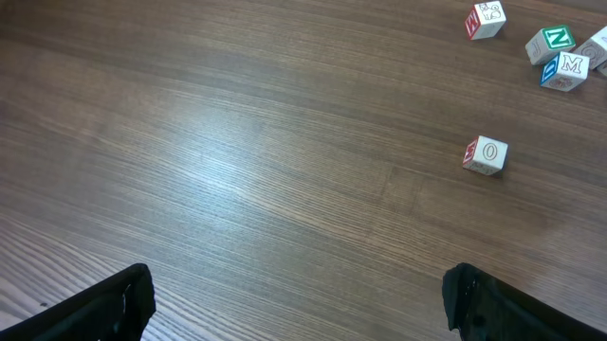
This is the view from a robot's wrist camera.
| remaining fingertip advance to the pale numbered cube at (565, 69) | 29.9 cm |
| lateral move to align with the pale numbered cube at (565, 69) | right 30.3 cm |
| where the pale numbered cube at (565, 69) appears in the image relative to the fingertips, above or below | above |
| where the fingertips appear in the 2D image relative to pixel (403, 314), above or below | above |
